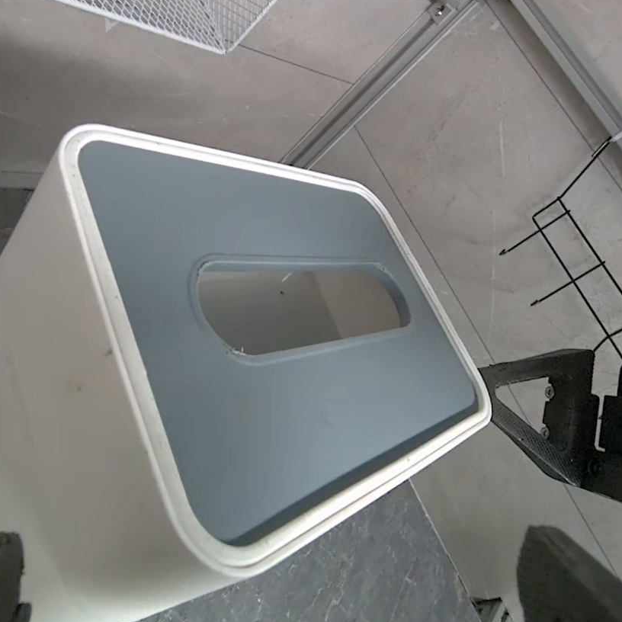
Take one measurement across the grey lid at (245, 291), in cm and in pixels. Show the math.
Real span ≈ 11.3 cm
Opposite edges: (165, 152), (354, 481)
Span in pixels = √((354 − 165)² + (481 − 152)²) = 379 px
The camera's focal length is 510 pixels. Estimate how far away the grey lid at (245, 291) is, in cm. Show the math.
Depth = focal length × real span / span in pixels = 510 × 11.3 / 379 = 15.2 cm
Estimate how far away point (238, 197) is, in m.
0.184
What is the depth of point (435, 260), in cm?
79.0
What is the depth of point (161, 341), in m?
0.127
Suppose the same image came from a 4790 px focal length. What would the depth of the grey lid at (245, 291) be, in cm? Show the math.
Depth = focal length × real span / span in pixels = 4790 × 11.3 / 379 = 142.8 cm
